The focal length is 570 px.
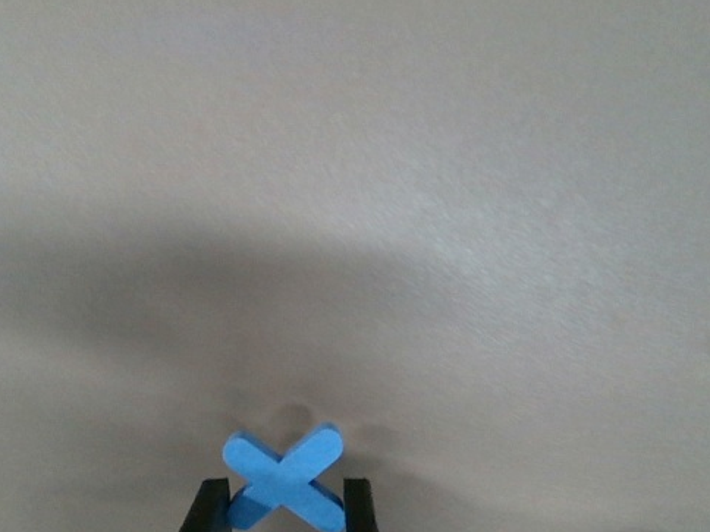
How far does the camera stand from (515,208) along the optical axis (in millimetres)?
170

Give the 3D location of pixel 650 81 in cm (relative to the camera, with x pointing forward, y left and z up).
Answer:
(17.2, -8.5, 5.3)

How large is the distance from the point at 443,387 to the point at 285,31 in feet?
0.37

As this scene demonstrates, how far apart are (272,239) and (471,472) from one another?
92mm

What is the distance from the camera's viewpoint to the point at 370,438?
0.551ft

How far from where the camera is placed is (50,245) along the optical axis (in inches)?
6.42

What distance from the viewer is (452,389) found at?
16.9cm

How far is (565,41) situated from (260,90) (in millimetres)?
89

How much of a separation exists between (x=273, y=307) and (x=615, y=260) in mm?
102

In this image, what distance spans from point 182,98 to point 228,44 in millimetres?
20

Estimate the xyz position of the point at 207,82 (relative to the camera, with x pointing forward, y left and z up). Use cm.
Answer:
(16.6, 4.3, 5.3)

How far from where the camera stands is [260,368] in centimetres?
16.6

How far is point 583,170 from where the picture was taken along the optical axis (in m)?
0.17

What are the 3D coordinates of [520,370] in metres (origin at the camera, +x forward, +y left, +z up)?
(0.170, -0.049, -0.031)

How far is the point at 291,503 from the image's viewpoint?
142 millimetres

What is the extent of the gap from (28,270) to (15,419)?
0.05 metres

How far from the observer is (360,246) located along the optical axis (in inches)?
6.61

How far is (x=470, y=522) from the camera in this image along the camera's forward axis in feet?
0.56
